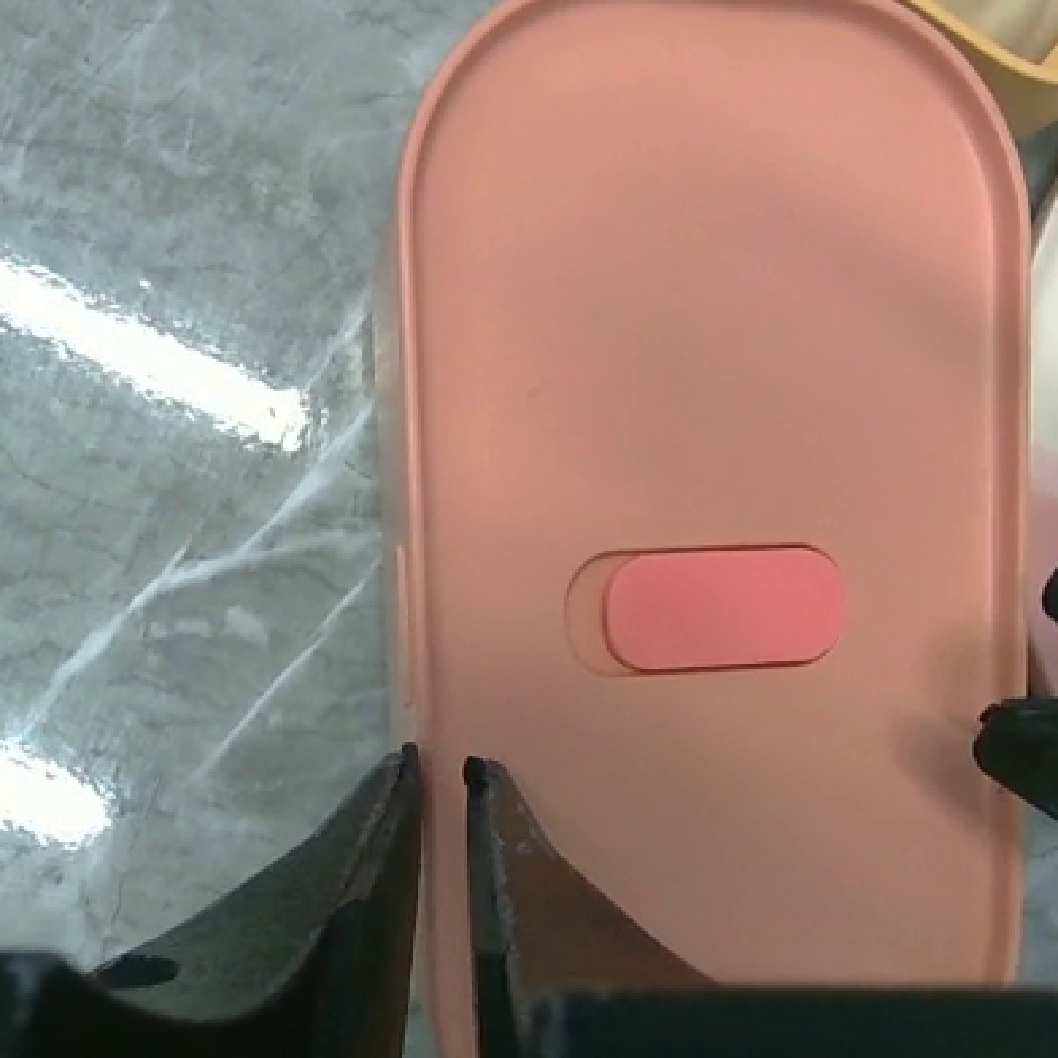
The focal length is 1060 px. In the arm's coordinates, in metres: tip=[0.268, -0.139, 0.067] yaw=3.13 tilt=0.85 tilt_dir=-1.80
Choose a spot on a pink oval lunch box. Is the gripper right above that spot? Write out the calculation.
Pink oval lunch box: pixel (705, 406)
Spot straight below the gripper: (432, 770)
Error right in the image ≈ 0.041 m
Error up in the image ≈ 0.055 m
Image right, in the arm's axes = (cos(yaw), sin(yaw)) = (cos(3.13), sin(3.13)) = (-1.000, 0.012)
Image up, in the arm's axes = (-sin(yaw), cos(yaw)) = (-0.012, -1.000)
Move = error right × image right + error up × image up = 0.041 × (-1.000, 0.012) + 0.055 × (-0.012, -1.000) = (-0.042, -0.055) m
New position = tip + move = (0.268, -0.139) + (-0.042, -0.055) = (0.226, -0.194) m
Distance to move = √((-0.042)² + (-0.055)²) = 0.069 m
Lined up (within 0.02 m)? 0.069 ≥ 0.02, so no
